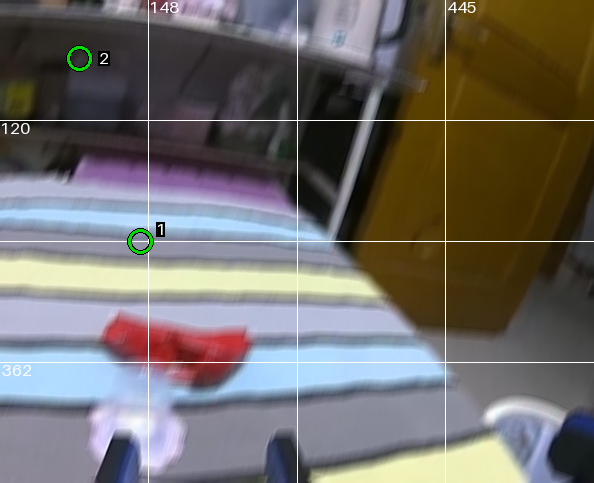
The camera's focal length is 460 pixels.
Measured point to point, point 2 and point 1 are 0.907m apart.
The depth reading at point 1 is 0.375m.
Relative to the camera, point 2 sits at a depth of 1.026m.
